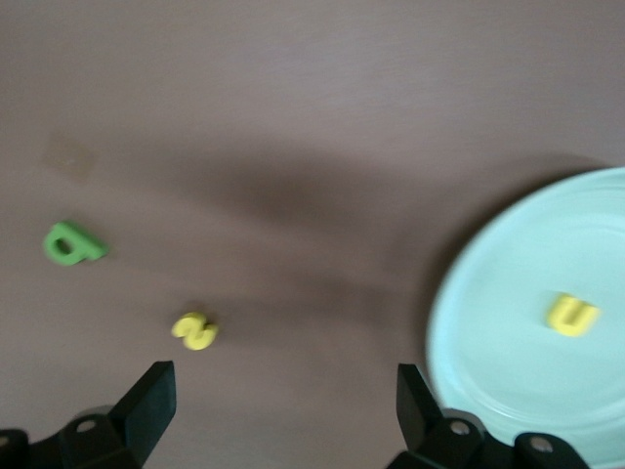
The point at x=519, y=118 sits 21.0 centimeters from the camera.
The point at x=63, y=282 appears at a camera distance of 25.0 centimeters.
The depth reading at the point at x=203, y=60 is 20.7 centimeters.
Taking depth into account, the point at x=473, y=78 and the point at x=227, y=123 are 13.9 centimeters apart.
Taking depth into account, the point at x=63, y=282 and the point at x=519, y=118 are 30.1 centimeters apart.
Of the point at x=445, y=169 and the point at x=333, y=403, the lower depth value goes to the point at x=445, y=169.
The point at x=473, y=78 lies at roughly 20.5 centimeters from the camera.
